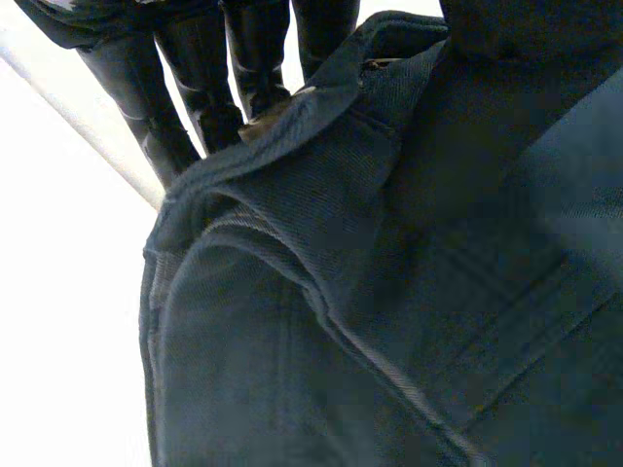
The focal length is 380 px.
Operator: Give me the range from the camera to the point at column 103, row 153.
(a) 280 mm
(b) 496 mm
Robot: (b) 496 mm
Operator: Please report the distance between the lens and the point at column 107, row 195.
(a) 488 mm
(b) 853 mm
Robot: (a) 488 mm
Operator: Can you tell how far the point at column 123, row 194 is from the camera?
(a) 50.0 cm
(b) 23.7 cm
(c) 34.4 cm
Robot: (a) 50.0 cm
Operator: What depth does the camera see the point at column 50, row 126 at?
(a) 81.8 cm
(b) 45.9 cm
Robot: (b) 45.9 cm
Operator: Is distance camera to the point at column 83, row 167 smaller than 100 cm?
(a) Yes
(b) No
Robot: (a) Yes
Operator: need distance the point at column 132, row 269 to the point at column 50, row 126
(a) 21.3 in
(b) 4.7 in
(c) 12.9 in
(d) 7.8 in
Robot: (d) 7.8 in
